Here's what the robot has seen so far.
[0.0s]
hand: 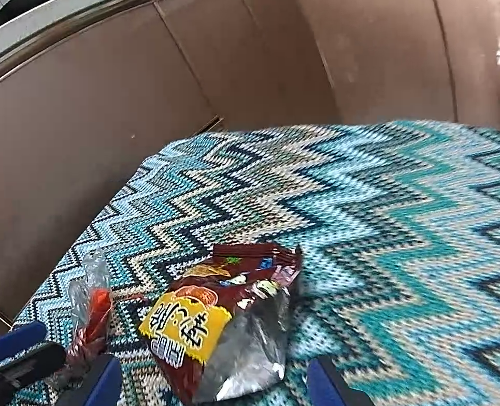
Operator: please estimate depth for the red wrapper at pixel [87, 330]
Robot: Roughly 19.4 cm.
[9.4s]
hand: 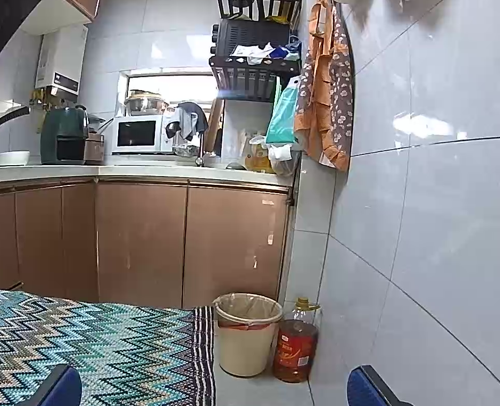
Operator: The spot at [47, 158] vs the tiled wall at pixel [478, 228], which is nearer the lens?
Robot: The tiled wall at pixel [478, 228] is the nearer one.
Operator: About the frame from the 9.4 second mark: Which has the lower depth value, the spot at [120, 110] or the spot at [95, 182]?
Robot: That's the spot at [95, 182].
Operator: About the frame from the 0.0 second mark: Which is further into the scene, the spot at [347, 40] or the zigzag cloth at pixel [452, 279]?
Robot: The spot at [347, 40] is the farther one.
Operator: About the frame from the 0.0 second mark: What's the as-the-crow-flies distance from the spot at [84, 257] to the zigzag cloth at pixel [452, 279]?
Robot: Best guess: 35.4 cm.
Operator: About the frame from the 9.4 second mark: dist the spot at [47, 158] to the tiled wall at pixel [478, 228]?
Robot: Roughly 167.2 cm.
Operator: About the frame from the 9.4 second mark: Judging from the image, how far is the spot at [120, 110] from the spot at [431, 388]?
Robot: Around 215.7 cm, point to point.
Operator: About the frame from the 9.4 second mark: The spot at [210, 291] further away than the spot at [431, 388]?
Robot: Yes
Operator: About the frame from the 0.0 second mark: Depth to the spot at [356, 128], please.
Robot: 31.3 cm.
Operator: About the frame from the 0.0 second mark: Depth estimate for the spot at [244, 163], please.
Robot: Approximately 34.2 cm.
